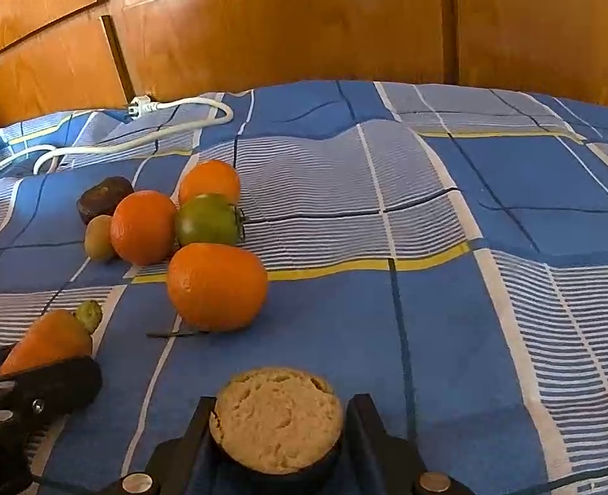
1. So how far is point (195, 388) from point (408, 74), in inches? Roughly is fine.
17 inches
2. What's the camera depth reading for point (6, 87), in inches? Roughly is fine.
16 inches
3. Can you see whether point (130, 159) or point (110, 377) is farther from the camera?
point (130, 159)
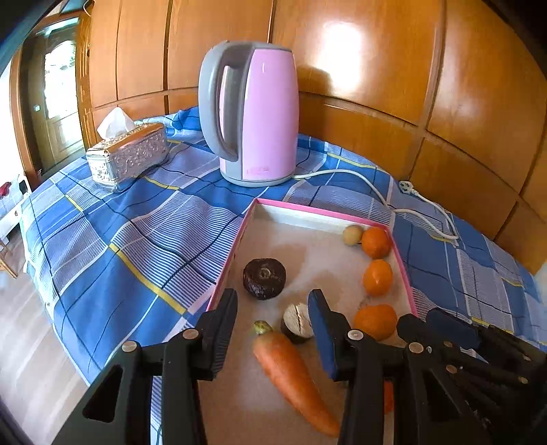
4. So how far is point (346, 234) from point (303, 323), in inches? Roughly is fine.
6 inches
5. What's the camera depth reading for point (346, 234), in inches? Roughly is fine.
10 inches
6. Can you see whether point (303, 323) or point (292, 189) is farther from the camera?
point (292, 189)
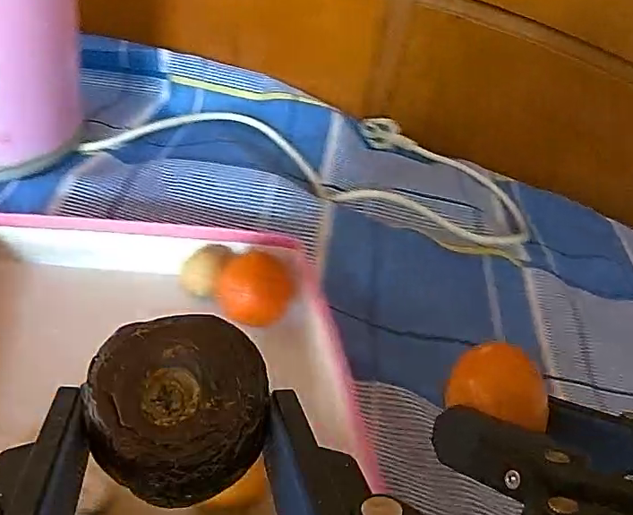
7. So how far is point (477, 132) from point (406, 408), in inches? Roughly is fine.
14 inches
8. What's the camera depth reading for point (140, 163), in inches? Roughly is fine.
15 inches
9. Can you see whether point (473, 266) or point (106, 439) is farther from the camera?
point (473, 266)
